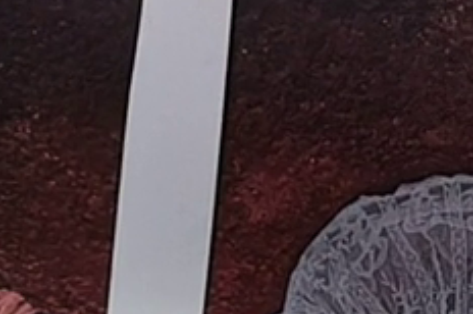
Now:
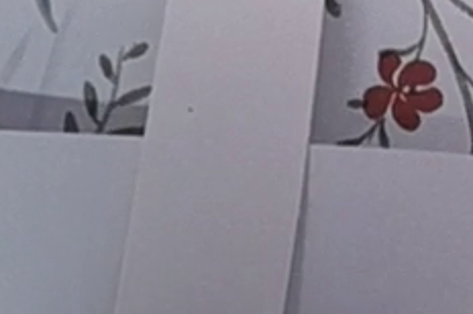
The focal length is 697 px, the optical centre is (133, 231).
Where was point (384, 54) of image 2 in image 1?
out of view
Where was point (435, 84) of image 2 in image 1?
out of view
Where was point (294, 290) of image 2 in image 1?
out of view
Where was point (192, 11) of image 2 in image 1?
out of view
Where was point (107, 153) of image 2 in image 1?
out of view
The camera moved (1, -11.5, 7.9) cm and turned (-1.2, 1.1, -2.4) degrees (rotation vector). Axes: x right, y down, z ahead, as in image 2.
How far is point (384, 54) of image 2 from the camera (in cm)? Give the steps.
Same point in image 1: out of view, so can't triangulate
Depth by eye ≈ 10.5 cm
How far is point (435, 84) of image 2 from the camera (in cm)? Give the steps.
Same point in image 1: out of view, so can't triangulate
Depth by eye ≈ 10.3 cm
